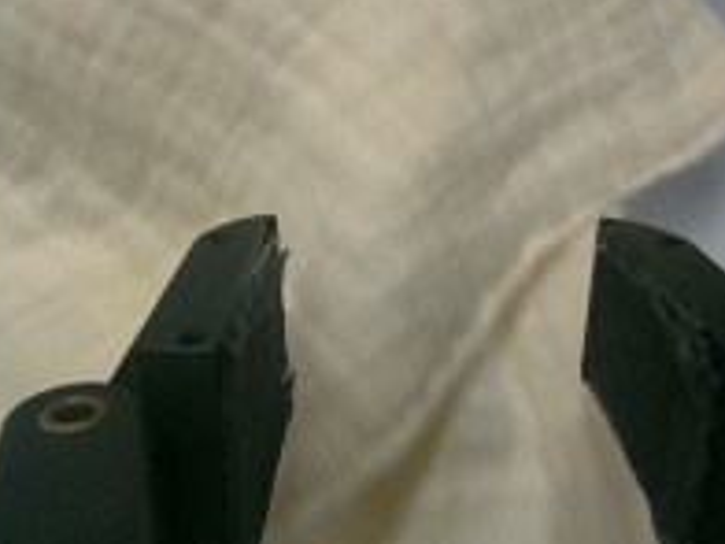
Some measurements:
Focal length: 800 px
If you measured straight from the spot at pixel (20, 501) to the spot at pixel (615, 538) with a ruler, what would you get? Use centimetres.
Answer:
Approximately 9.6 centimetres.
If you measured straight from the spot at pixel (123, 242) to the spot at pixel (656, 194) with a ruler, what would you get? Use centimetres.
Answer:
Approximately 10.6 centimetres.
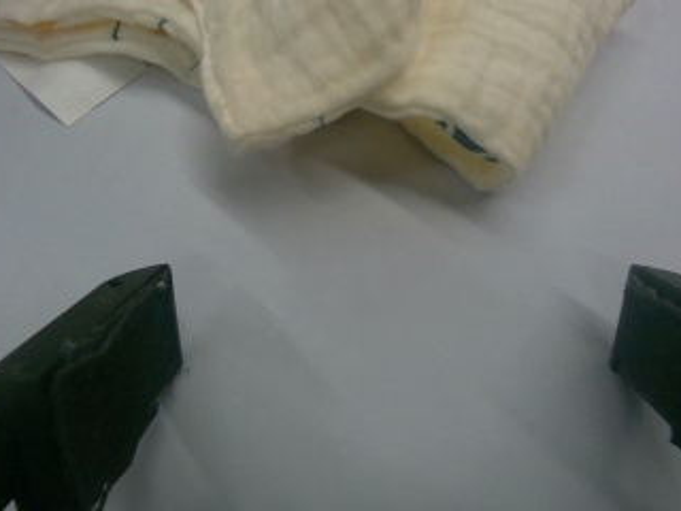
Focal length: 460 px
If you measured straight from the spot at pixel (156, 252) to the spot at pixel (392, 429) with a ruler, what would you get? Use centimetres.
Answer:
Approximately 6.9 centimetres.
If you measured straight from the spot at pixel (533, 394) to the spot at pixel (633, 203) with a ruler, what would you get? Use centimetres.
Answer:
Approximately 5.8 centimetres.
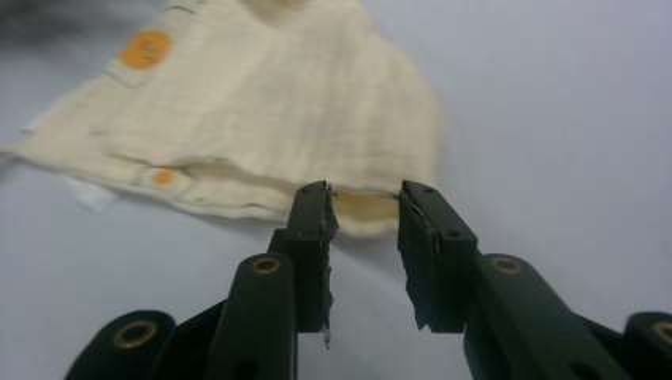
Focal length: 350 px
If you measured straight from the spot at pixel (454, 285) to the spot at pixel (622, 65) with a ruler, what would you get? Use centimetres.
Answer:
Approximately 21.2 centimetres.
If you measured straight from the spot at pixel (579, 276) to the spot at pixel (289, 293) with a ruler, what would you get? Use centimetres.
Answer:
Approximately 14.3 centimetres.
